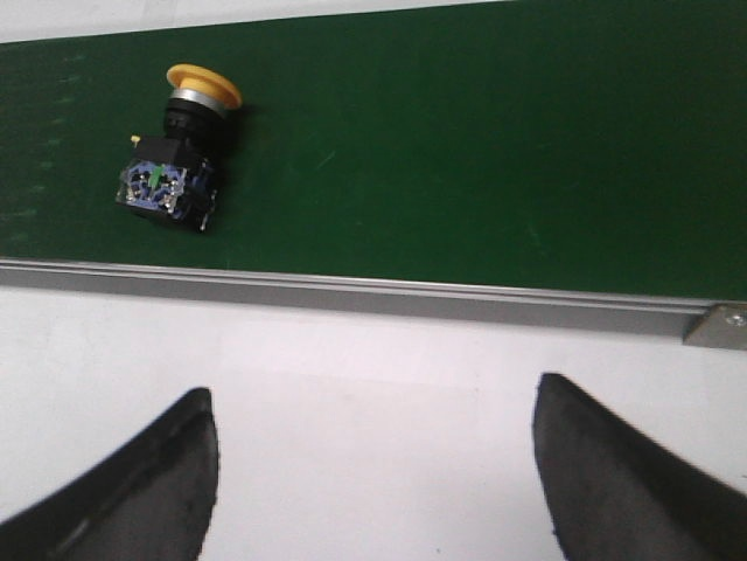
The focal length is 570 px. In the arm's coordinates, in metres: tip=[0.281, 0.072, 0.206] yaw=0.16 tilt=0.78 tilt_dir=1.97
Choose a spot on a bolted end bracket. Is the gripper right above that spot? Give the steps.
Bolted end bracket: pixel (721, 327)
Going straight down, the gripper lands at: (472, 472)
Gap right in the image: about 0.113 m
Gap up in the image: about 0.052 m
Image right, in the arm's axes = (cos(yaw), sin(yaw)) = (cos(0.16), sin(0.16)) = (0.987, 0.159)
Image up, in the arm's axes = (-sin(yaw), cos(yaw)) = (-0.159, 0.987)
Move = gap right * image right + gap up * image up = 0.113 * (0.987, 0.159) + 0.052 * (-0.159, 0.987) = (0.103, 0.069) m
Target = tip + move = (0.281, 0.072) + (0.103, 0.069) = (0.384, 0.141) m
Length of the move = sqrt(0.103^2 + 0.069^2) = 0.124 m
Lined up (within 0.02 m)? 0.124 >= 0.02, so no
